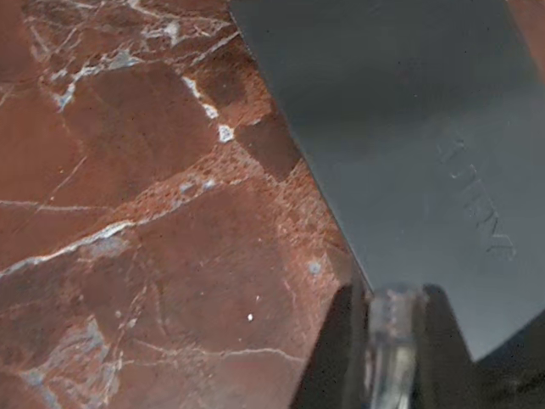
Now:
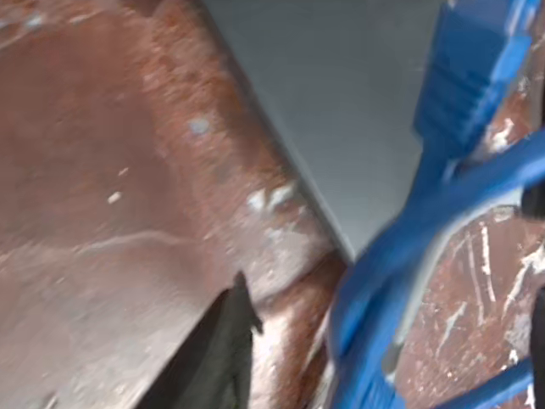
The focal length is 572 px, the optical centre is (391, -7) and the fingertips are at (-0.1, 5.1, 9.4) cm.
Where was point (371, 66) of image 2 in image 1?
[448, 234]
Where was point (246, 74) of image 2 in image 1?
[344, 236]
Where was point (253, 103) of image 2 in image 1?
[352, 256]
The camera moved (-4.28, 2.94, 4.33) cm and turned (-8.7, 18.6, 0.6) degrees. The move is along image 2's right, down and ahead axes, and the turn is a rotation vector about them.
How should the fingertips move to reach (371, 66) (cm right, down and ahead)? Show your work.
In image 1: (448, 234)
Lens distortion: small
Corrected for the turn = (448, 234) rotated by (8.7, -18.6, -0.6) degrees = (263, 141)
Disparity in x = 263 − 371 = -108 px
Pixels from centre = 263 − 391 = -128 px
Depth = (focal length × move right − pixels from centre × move ahead) ÷ disparity = (572 × (-4.28) − (-128) × 4.33) ÷ (-108) = (-2448.16 − (-554.24)) ÷ (-108) = -1893.92 ÷ (-108) = 17.5 cm
Right of the camera = (x − centre x) × depth ÷ focal length = (371 − 391) × 17.5 ÷ 572 = -0.6 cm
Down from the camera = (y − centre y) × depth ÷ focal length = (66 − (-7)) × 17.5 ÷ 572 = 2.2 cm
Offset = (right, down, depth) − fingertips = (-0.6, 2.2, 17.5) − (-0.1, 5.1, 9.4) = (-0.5, -2.9, 8.1) cm
Would the fingertips close on that exact spot? no
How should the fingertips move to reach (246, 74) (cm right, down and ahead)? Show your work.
In image 1: (344, 236)
Lens distortion: small
Corrected for the turn = (344, 236) rotated by (8.7, -18.6, -0.6) degrees = (155, 155)
Disparity in x = 155 − 246 = -91 px
Pixels from centre = 155 − 391 = -236 px
Depth = (focal length × move right − pixels from centre × move ahead) ÷ disparity = (572 × (-4.28) − (-236) × 4.33) ÷ (-91) = (-2448.16 − (-1021.88)) ÷ (-91) = -1426.28 ÷ (-91) = 15.7 cm
Right of the camera = (x − centre x) × depth ÷ focal length = (246 − 391) × 15.7 ÷ 572 = -4.0 cm
Down from the camera = (y − centre y) × depth ÷ focal length = (74 − (-7)) × 15.7 ÷ 572 = 2.2 cm
Offset = (right, down, depth) − fingertips = (-4.0, 2.2, 15.7) − (-0.1, 5.1, 9.4) = (-3.9, -2.9, 6.3) cm
Would the fingertips close on that exact spot? no
